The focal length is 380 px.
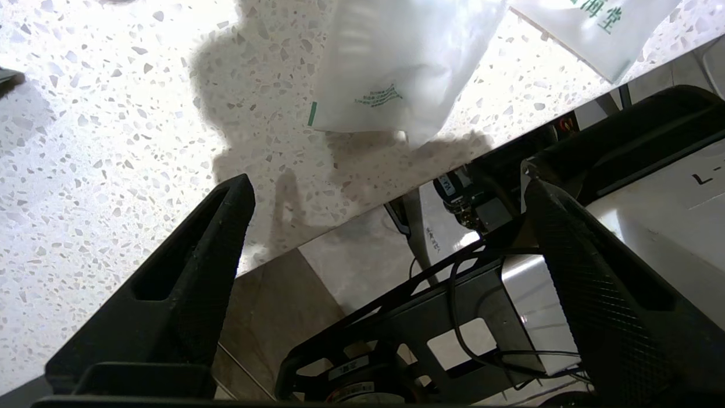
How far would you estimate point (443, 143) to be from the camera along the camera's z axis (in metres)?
0.183

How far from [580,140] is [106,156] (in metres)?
0.413

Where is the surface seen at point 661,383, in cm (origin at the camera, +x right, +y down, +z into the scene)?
(5.7, 3.4, 7.2)

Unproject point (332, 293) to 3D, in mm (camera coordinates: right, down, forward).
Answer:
(-99, 296, 1260)

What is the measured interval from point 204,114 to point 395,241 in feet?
3.463

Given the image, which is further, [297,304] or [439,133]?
[297,304]

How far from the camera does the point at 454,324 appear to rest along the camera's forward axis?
327mm

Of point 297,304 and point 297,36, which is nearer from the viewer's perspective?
point 297,36

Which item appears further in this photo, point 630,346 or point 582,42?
point 582,42

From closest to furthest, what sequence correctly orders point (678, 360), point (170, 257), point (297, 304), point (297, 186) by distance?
point (678, 360)
point (170, 257)
point (297, 186)
point (297, 304)

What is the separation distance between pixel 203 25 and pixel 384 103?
0.079 meters

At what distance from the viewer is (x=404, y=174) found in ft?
0.620

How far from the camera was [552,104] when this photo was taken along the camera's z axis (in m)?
0.178

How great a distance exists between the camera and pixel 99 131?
168 mm

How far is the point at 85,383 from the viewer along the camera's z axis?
6.2 centimetres

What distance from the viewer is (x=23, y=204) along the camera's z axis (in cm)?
18.0

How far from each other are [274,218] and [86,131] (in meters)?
0.091

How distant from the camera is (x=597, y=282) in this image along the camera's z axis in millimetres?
93

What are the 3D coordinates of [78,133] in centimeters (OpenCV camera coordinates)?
(-12.6, -3.1, 16.8)

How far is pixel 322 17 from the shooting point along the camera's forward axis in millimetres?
156

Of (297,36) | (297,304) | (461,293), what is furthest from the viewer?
(297,304)

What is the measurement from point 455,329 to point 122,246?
10.17 inches

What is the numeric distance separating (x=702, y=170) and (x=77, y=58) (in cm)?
38.3
